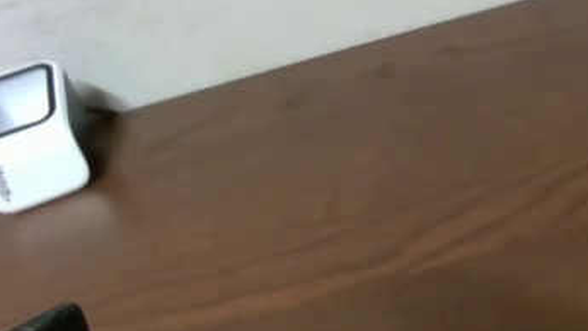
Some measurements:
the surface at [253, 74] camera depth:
24 in
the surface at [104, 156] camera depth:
22 in
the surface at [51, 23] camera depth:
23 in
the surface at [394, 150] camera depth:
16 in
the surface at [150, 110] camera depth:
24 in
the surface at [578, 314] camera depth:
10 in
